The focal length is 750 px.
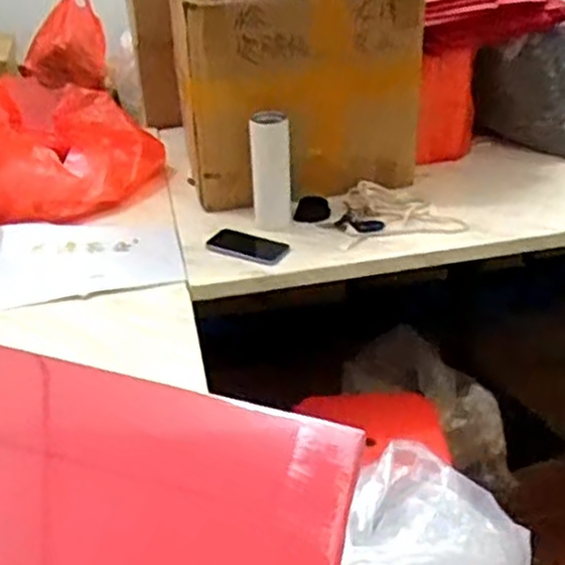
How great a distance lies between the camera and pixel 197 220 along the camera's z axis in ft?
4.65

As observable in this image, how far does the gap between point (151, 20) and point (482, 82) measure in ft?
2.36

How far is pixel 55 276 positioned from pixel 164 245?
196mm

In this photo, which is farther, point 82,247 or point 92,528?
point 82,247

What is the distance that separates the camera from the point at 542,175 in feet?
5.10

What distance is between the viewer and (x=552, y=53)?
152.2 centimetres

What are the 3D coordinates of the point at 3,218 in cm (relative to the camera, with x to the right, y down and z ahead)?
(-52.8, -12.2, 141.5)

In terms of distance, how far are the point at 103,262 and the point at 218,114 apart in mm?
337

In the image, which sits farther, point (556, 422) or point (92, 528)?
point (556, 422)

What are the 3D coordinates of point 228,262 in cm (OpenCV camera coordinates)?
(-9.4, -3.4, 129.3)

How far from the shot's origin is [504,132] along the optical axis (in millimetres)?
1609

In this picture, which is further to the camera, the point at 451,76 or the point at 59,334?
the point at 451,76

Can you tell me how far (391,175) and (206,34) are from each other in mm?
455

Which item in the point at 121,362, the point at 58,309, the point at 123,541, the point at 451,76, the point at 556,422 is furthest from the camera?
the point at 556,422

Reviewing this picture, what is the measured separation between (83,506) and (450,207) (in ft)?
4.35

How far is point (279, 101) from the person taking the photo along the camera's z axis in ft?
4.42

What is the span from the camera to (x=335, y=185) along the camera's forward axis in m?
1.44

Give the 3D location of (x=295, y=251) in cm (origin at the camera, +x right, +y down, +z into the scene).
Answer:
(2.2, -5.4, 130.3)

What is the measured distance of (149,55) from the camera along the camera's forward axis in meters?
1.73

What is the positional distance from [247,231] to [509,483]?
0.83 metres

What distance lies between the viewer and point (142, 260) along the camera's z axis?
129.6cm

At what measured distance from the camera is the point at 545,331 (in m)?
1.87

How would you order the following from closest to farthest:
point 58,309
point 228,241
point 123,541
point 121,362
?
1. point 123,541
2. point 121,362
3. point 58,309
4. point 228,241
